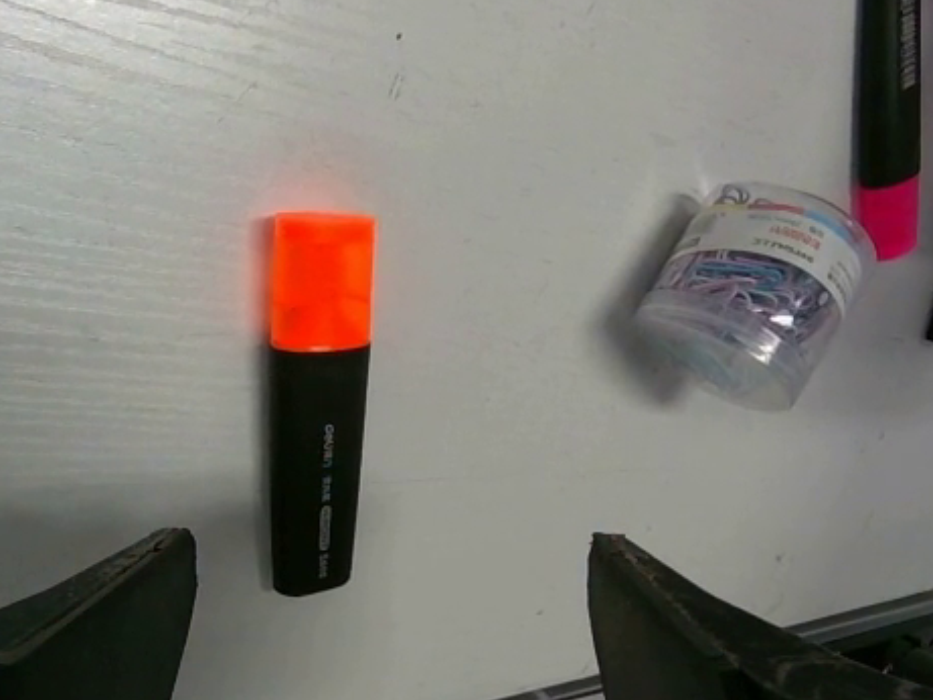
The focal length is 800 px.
Query: For a two-finger grasp, how wide is the orange-capped highlighter?
a. 1.3 cm
b. 2.5 cm
Result: b.
Query: What is the maximum extent of the orange-capped highlighter?
a. 2.2 cm
b. 10.4 cm
c. 4.8 cm
Result: b.
